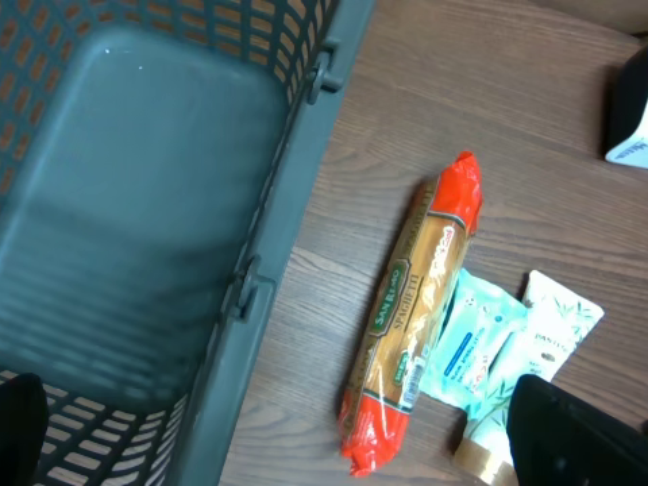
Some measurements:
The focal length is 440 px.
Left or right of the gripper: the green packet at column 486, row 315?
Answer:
right
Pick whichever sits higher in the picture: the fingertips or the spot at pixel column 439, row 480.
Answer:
the fingertips
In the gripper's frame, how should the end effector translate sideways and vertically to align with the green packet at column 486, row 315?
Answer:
20.9 cm right, then 17.6 cm down
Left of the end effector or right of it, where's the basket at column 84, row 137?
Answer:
left
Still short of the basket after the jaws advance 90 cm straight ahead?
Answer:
no
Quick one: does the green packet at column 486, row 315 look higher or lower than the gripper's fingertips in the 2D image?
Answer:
higher
